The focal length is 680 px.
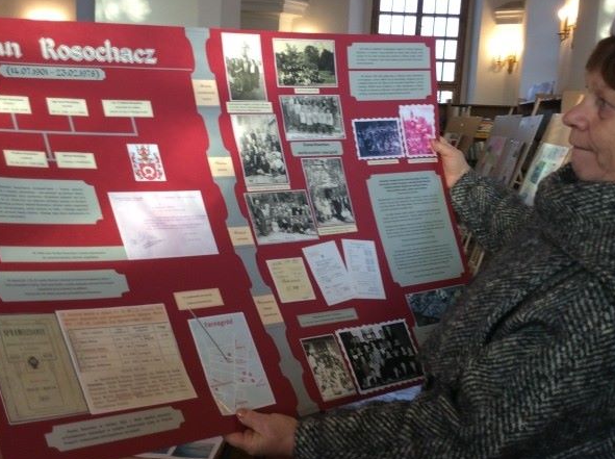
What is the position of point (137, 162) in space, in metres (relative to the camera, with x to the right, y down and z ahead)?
(-0.28, -0.11, 1.11)

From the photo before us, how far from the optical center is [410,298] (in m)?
1.38

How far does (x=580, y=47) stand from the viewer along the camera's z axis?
22.8ft

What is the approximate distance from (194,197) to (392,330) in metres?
0.48

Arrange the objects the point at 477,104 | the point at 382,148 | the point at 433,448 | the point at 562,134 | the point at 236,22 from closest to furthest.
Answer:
the point at 433,448 < the point at 382,148 < the point at 562,134 < the point at 236,22 < the point at 477,104

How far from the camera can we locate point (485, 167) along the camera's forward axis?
300 centimetres

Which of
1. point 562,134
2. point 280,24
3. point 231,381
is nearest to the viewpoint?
point 231,381

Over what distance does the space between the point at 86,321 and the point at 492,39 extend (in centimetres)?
1233

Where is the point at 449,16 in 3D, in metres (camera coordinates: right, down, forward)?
(2.73, -4.11, 12.97)

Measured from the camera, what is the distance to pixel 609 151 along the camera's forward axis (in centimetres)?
98

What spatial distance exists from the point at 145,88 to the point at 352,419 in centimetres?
63

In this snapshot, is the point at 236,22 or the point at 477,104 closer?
the point at 236,22

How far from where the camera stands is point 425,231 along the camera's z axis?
4.69ft

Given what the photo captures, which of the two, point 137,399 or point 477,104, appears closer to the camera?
point 137,399

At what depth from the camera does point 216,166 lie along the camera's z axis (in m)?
1.19

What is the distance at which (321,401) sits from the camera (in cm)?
122

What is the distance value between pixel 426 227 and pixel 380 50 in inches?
15.1

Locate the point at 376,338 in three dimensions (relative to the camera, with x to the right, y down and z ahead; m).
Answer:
(0.14, 0.21, 1.33)

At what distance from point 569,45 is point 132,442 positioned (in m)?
9.06

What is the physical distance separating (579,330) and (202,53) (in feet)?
2.50

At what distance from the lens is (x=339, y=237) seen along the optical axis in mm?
1326

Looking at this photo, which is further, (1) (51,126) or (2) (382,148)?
(2) (382,148)

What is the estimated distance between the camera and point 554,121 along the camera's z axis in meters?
2.34
